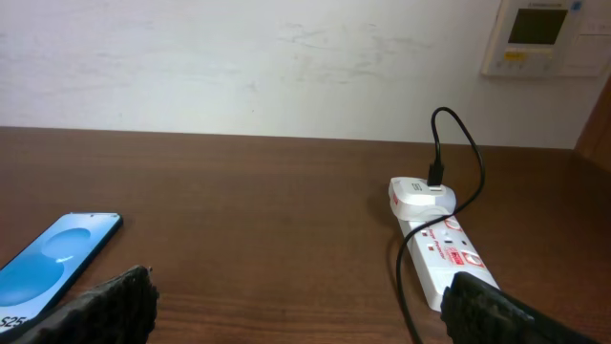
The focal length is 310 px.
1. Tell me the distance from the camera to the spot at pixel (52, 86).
about 59.4 cm
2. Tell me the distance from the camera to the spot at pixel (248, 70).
about 57.9 cm
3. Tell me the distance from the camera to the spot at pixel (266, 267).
about 32.8 cm
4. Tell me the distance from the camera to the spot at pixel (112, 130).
about 63.1 cm
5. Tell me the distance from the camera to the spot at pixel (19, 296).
about 27.4 cm
